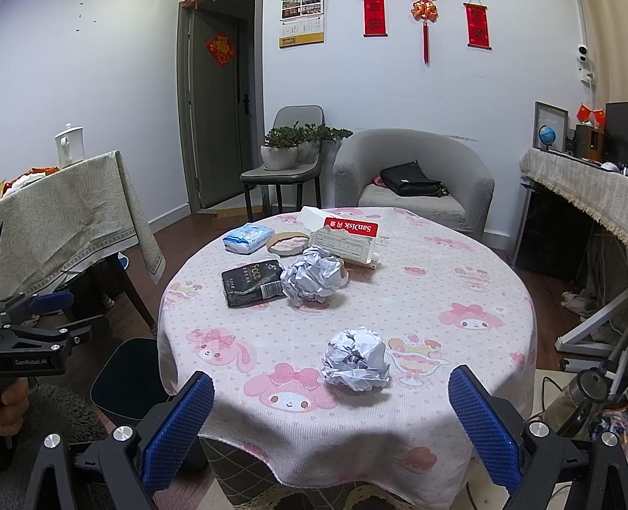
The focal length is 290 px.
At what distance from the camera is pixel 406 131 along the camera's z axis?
1553 mm

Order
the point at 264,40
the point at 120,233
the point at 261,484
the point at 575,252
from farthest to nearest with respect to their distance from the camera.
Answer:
the point at 264,40 > the point at 575,252 > the point at 120,233 > the point at 261,484

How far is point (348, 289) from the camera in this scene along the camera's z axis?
335mm

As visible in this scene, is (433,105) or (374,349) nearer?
(374,349)

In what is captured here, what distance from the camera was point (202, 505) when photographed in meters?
0.459

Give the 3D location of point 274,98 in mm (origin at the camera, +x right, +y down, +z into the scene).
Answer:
(-286, -1104, 1829)

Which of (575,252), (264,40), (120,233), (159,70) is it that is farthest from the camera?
(159,70)

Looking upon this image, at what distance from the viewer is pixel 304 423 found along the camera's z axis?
180 millimetres

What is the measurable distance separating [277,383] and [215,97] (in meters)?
2.902

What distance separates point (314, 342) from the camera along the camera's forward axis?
0.256 metres

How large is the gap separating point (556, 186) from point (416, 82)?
3.240 ft

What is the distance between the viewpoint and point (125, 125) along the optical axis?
5.542 feet

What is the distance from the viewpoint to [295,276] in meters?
0.304

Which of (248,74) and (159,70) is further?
(248,74)

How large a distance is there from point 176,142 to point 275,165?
1.233m

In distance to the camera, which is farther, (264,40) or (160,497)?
(264,40)

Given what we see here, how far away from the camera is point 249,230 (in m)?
0.466

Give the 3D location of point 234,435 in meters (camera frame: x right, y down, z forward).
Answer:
(-0.072, 0.154, 0.210)

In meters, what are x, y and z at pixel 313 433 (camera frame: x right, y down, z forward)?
(-0.002, 0.123, 0.174)

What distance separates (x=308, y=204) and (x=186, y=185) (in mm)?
1230

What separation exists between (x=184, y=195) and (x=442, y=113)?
218.7 cm

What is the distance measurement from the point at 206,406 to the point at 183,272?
0.326 metres

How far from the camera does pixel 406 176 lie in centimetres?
142.1
